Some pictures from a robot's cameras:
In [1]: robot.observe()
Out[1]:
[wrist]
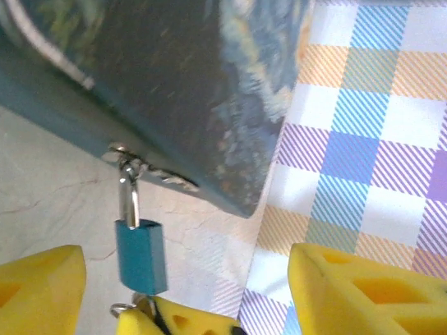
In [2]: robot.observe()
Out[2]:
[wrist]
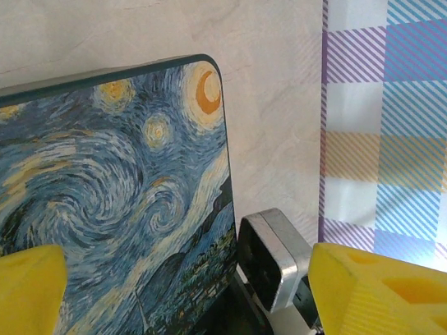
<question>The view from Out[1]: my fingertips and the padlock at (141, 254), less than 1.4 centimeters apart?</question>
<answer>no</answer>
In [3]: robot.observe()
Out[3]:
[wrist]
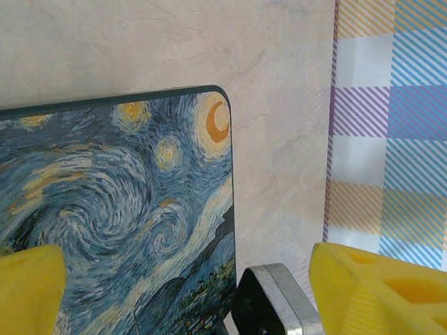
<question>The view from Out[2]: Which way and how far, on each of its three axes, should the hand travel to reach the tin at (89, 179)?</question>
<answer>3.1 centimeters left, 1.4 centimeters up and 2.1 centimeters forward, relative to the hand.</answer>
